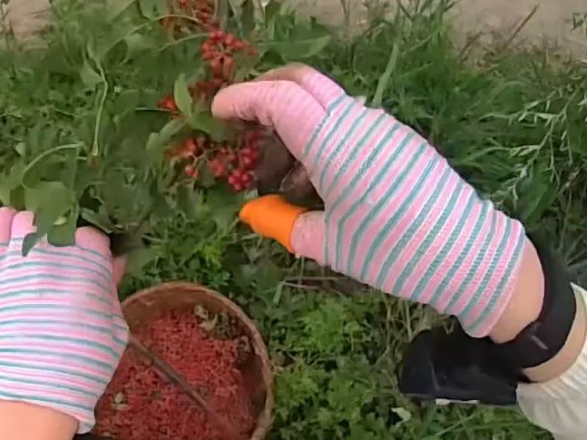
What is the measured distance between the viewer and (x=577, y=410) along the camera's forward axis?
0.869 ft

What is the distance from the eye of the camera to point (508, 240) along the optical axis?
241 millimetres

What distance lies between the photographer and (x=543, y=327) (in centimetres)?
24.1

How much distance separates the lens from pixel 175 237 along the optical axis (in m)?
1.146

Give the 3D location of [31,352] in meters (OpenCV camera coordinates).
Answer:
(-0.131, 0.066, 0.253)

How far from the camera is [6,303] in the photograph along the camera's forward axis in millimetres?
254

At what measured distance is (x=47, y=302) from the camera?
0.256 m

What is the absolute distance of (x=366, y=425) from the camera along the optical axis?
1.152 m

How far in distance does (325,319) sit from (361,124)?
931 millimetres

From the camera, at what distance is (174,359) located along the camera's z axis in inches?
45.13

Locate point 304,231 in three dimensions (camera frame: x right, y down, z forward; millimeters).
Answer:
(5, 6, 264)

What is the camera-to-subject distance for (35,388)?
0.826 ft

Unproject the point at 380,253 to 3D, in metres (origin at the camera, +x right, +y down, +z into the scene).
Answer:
(0.037, 0.013, 0.236)

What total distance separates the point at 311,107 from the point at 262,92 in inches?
0.88
